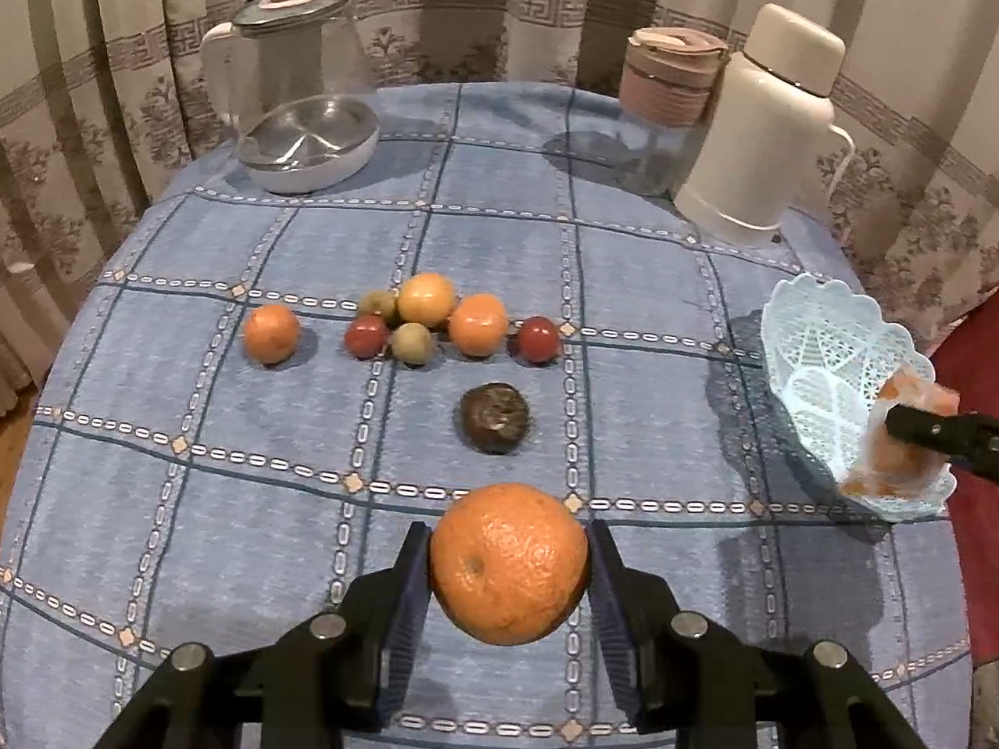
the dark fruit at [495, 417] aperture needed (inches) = 1.7
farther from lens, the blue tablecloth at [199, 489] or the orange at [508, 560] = blue tablecloth
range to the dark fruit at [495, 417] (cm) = 27.4
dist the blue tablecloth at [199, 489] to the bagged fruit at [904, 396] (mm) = 411
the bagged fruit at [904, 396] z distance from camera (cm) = 19.7
